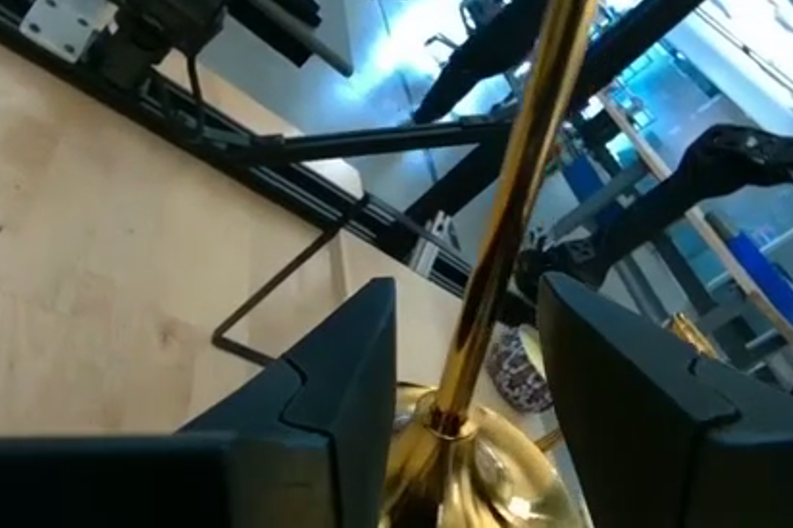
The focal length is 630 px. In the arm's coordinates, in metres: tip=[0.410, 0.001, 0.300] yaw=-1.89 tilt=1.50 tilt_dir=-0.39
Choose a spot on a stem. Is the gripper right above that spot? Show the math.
Stem: at (526, 164)
Where the gripper would land: below the picture
Offset right in the picture ≈ -0.015 m
Offset up in the picture ≈ -0.010 m (measured in the arm's xy plane; from this camera angle, the point appears above the landing spot)
Picture right, in the arm's axes = (cos(yaw), sin(yaw)) = (cos(-1.89), sin(-1.89)) = (-0.314, -0.949)
Picture up, in the arm's axes = (-sin(yaw), cos(yaw)) = (0.949, -0.314)
Move = offset right × picture right + offset up × picture up = -0.015 × (-0.314, -0.949) + (-0.010) × (0.949, -0.314) = (-0.005, 0.017) m
Target = tip + move = (0.410, 0.001) + (-0.005, 0.017) = (0.405, 0.018) m
Distance to move = √((-0.005)² + 0.017²) = 0.018 m
Lined up (within 0.02 m)? 0.018 < 0.02, so yes
